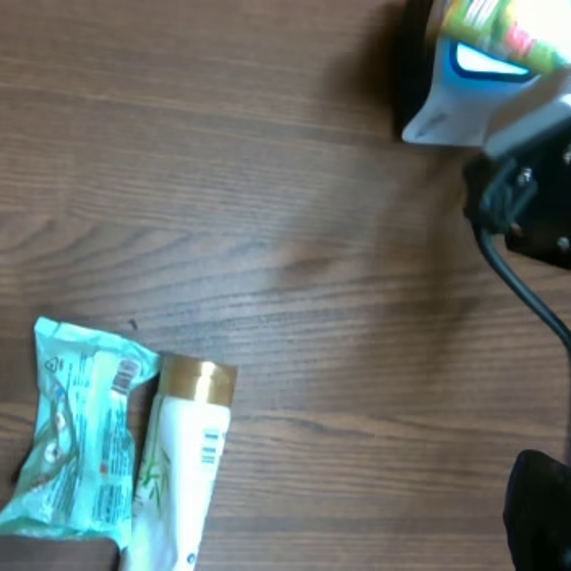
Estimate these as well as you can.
Q: Side offset from my fingertips to the teal packet at column 68, row 503 in cm? Format: JSON Positive means right.
A: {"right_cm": -8.8}
Q: up/down in my cam frame to face the teal packet at column 68, row 503
Format: JSON
A: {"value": "down"}
Q: What distance along the pointing axis separates the jaws from the teal packet at column 68, row 503 in cm? Format: JSON
A: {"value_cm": 14.8}
